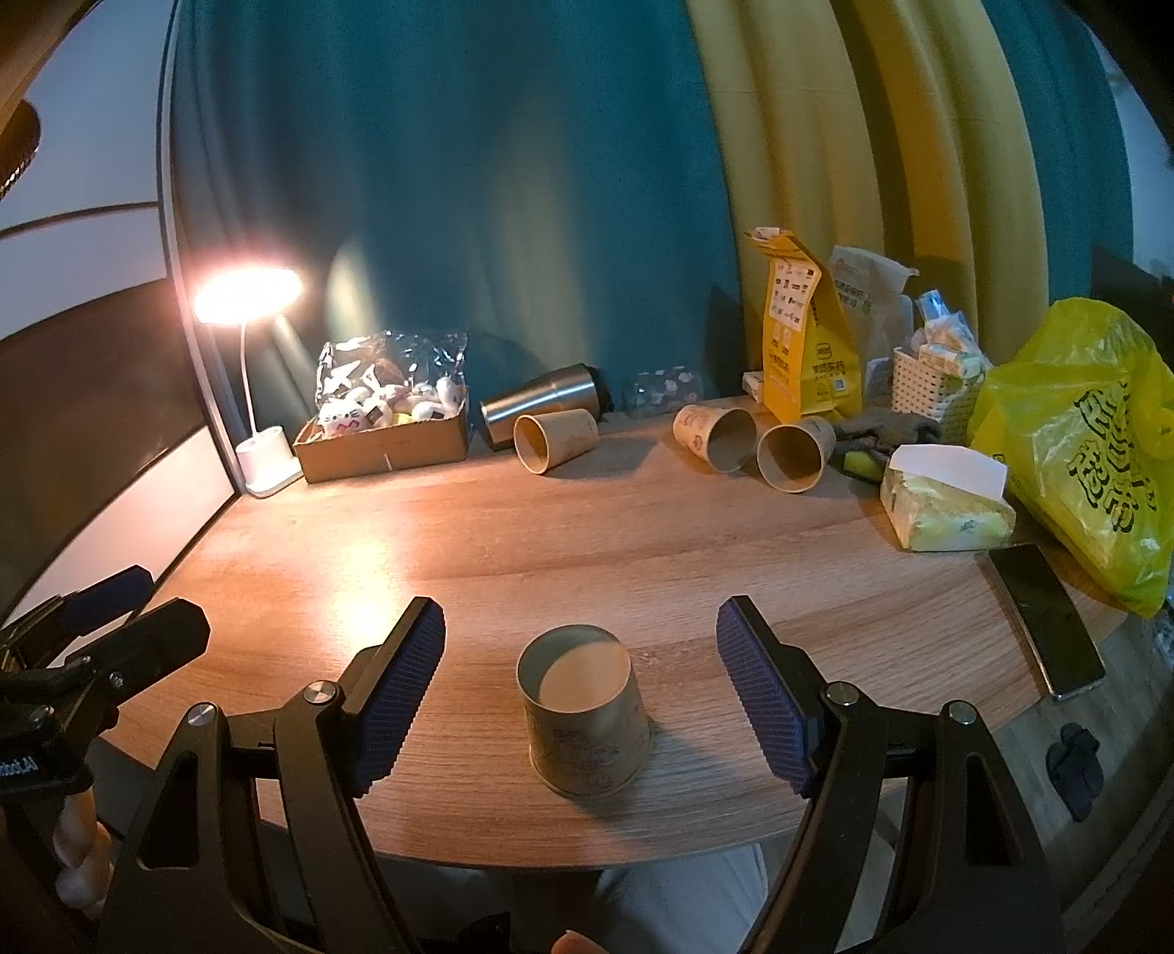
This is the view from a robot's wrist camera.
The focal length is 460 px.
the paper cup seen at column 548, row 442 depth from viewpoint ... 50.1 cm
longest side of the paper cup seen at column 548, row 442 ... 10.2 cm
gripper opening for the paper cup seen at column 548, row 442 ... 5.9 cm
camera-to-cardboard box seen at column 422, row 442 distance ... 56.6 cm
